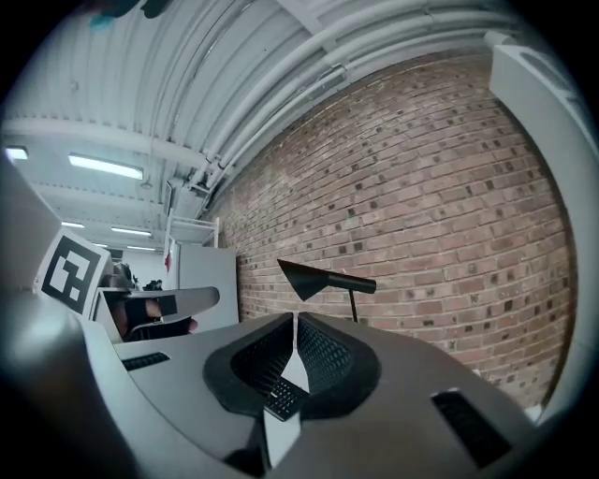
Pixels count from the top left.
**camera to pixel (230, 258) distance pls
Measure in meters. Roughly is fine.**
Around 1.20 meters.

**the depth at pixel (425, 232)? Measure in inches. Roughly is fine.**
Around 18 inches.

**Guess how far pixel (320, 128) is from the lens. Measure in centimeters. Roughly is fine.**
Around 88 centimeters.

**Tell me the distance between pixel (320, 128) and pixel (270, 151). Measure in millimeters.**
Around 591 millimeters.

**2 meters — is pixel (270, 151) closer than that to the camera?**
Yes.

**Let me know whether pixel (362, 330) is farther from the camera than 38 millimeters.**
Yes.

